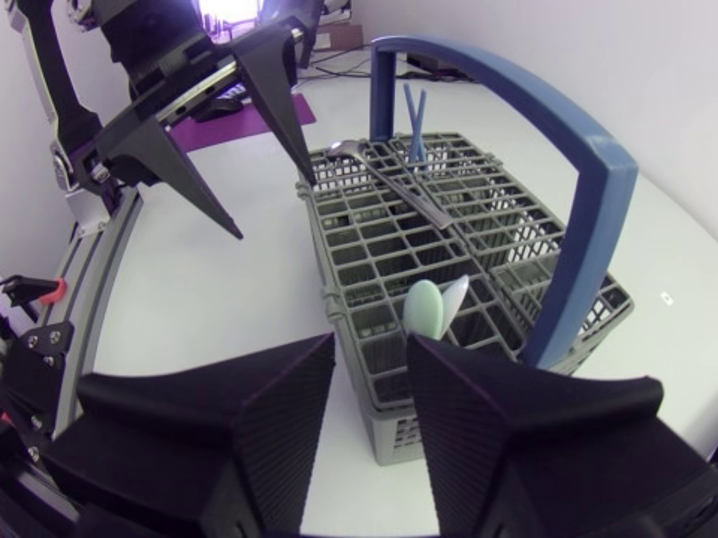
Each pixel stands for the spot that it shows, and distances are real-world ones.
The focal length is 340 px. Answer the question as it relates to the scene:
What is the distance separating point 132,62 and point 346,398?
10.16 inches

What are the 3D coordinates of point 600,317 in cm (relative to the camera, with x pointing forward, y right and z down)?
(13.7, 11.9, 2.6)

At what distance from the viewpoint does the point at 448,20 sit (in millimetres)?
948

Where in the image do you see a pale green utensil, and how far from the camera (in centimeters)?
(424, 305), 12.0 centimeters

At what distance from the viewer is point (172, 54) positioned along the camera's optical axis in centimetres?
13.0

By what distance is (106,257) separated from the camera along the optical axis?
329 mm

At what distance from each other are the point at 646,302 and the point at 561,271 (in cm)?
31.0

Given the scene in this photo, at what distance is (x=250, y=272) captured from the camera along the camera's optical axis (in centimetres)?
33.9

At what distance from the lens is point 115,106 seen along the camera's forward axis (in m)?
1.579

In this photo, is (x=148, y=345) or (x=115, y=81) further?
(x=115, y=81)

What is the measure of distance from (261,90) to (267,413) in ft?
0.482

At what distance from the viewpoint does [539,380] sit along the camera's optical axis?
53 mm

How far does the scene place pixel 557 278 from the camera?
9.6 centimetres

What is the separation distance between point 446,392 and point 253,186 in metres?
0.455

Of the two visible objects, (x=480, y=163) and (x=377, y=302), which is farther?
(x=480, y=163)

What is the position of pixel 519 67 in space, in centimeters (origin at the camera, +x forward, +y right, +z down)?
(10.1, 6.0, -7.5)

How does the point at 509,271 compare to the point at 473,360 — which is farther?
the point at 509,271

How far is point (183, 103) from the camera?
15.3 cm
